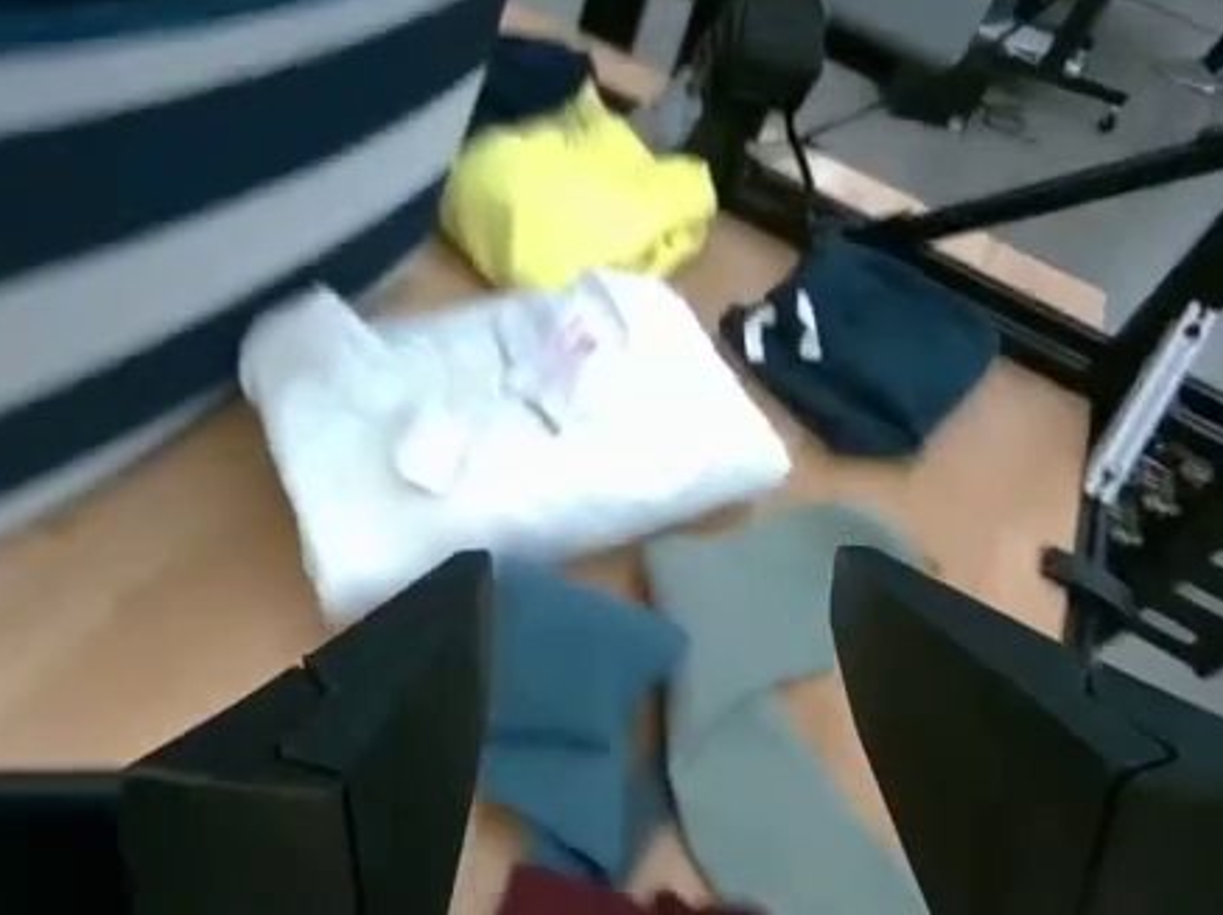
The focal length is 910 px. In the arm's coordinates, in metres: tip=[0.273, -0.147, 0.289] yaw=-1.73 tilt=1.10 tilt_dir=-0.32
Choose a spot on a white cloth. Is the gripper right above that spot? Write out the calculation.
White cloth: pixel (507, 426)
Going straight down, the gripper lands: below the image
Offset right in the image ≈ 0.031 m
Offset up in the image ≈ 0.246 m
Image right, in the arm's axes = (cos(yaw), sin(yaw)) = (cos(-1.73), sin(-1.73)) = (-0.159, -0.987)
Image up, in the arm's axes = (-sin(yaw), cos(yaw)) = (0.987, -0.159)
Move = offset right × image right + offset up × image up = 0.031 × (-0.159, -0.987) + 0.246 × (0.987, -0.159) = (0.238, -0.070) m
Goal = tip + move = (0.273, -0.147) + (0.238, -0.070) = (0.511, -0.217) m
Distance to move = √(0.238² + (-0.070)²) = 0.248 m
Lined up (within 0.02 m)? 0.248 ≥ 0.02, so no
